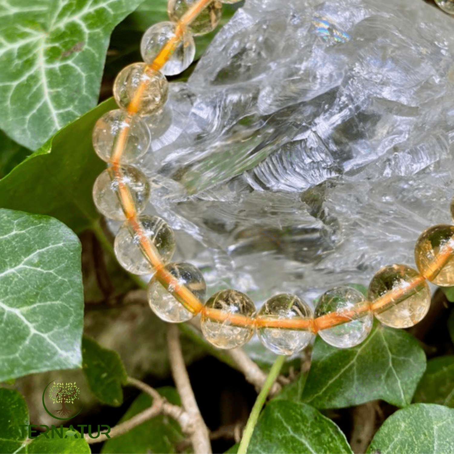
the translucent yellow bead located at (399, 296) distance from viewpoint = 11.5cm.
camera distance difference the leaf stem located at (110, 251) vs the spot at pixel (2, 333) = 3.2cm.
3D dist the translucent yellow bead located at (399, 296) to the green ivy leaf located at (366, 370) = 1.6cm.
depth reading for the green ivy leaf located at (366, 370) = 12.6cm.
